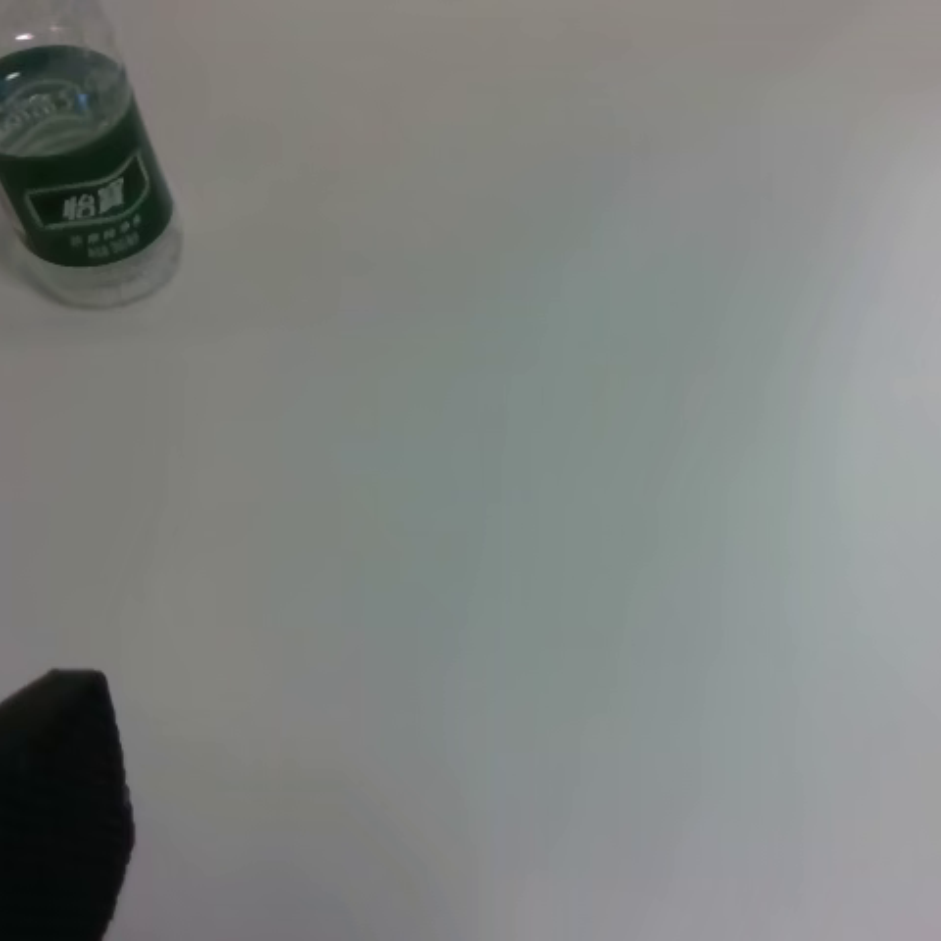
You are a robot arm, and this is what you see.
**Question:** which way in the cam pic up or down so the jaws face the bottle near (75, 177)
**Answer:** up

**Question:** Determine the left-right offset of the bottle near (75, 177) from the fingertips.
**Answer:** 18.1 centimeters to the left

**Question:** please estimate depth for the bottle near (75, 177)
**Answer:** 41.3 centimeters

